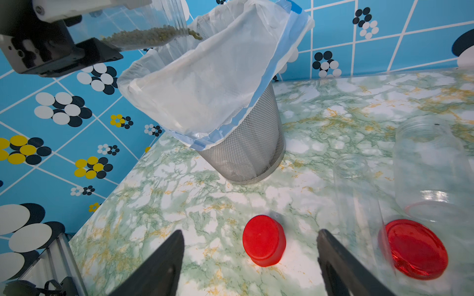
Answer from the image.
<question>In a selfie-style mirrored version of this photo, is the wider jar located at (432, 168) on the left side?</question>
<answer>Yes</answer>
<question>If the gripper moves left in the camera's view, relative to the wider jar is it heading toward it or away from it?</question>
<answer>Away from it</answer>
